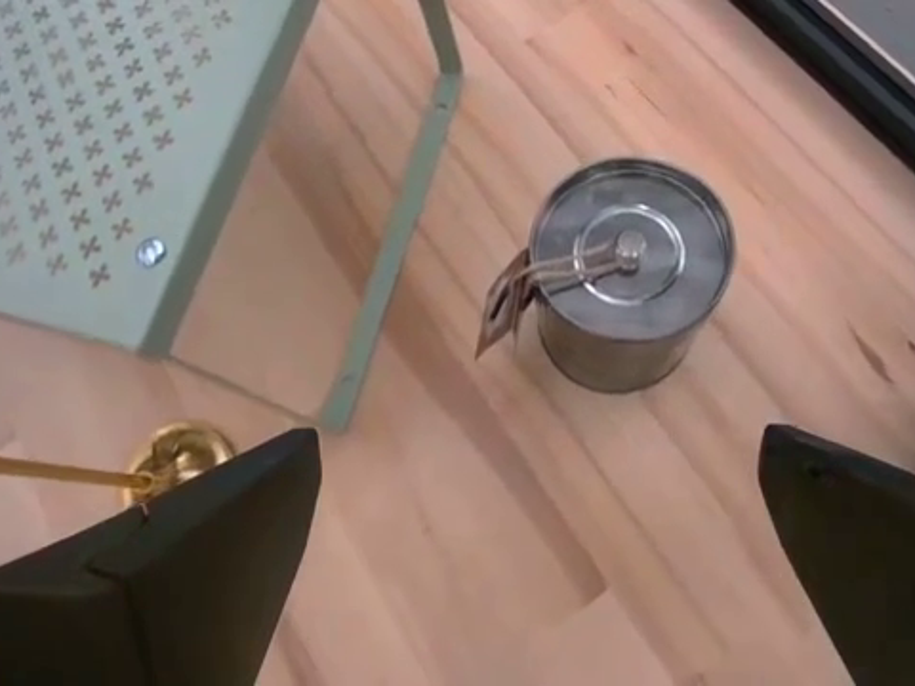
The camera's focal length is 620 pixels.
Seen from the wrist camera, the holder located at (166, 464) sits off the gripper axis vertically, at 110mm down.
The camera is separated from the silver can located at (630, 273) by 234mm.
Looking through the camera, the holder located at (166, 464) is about 315mm away.
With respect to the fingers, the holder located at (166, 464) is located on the left.
